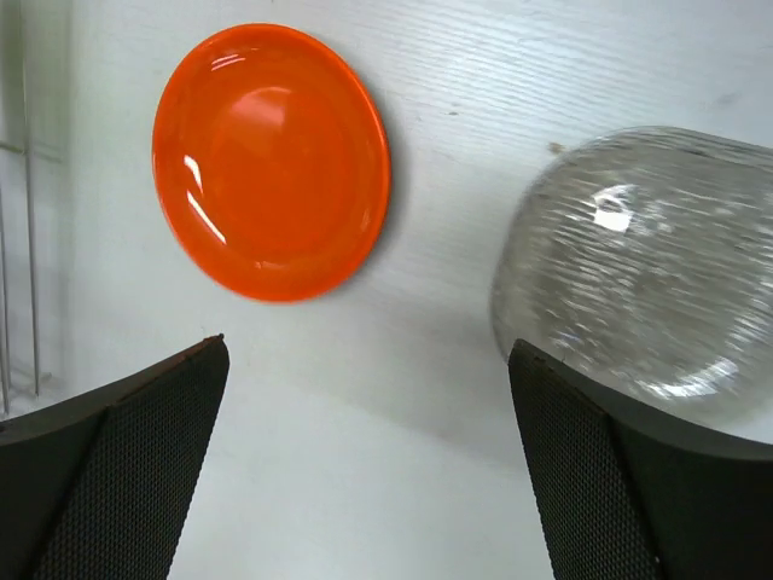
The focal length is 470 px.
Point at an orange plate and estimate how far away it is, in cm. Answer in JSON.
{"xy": [272, 150], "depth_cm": 27.7}
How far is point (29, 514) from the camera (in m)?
0.068
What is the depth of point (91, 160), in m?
0.329
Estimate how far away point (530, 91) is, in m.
0.235
